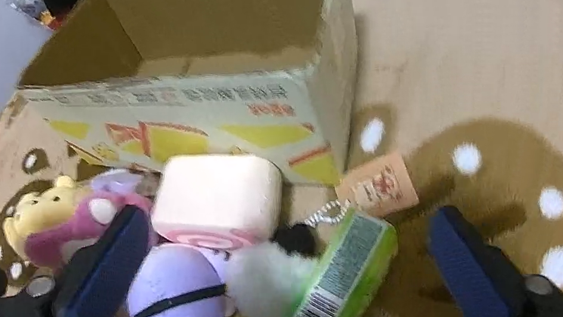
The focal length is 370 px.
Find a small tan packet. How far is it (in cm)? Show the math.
Position in the image: (381, 188)
Endpoints: (340, 204), (410, 176)
Apparent size = sqrt((410 - 340)**2 + (204 - 176)**2) = 75 px
Actual size ~ 5.0 cm
Distance from the camera = focal length * actual size / apparent size = 370 * 5.0 / 75 = 24.7 cm
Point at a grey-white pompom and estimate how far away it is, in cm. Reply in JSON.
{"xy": [268, 278], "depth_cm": 17.9}
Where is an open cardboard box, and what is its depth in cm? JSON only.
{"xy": [196, 93], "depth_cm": 19.1}
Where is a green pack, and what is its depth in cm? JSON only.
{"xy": [345, 284], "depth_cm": 15.6}
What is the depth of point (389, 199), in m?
0.222
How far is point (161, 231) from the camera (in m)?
0.217
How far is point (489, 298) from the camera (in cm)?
6.5
